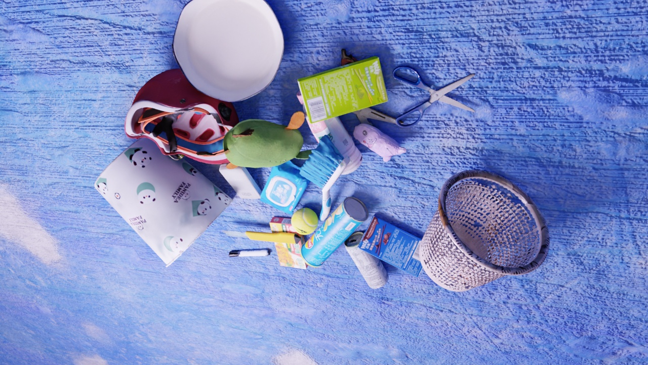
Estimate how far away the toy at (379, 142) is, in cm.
94.7
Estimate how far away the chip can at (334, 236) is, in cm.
112.3
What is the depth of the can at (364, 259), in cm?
115.3
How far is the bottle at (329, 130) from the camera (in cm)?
94.7
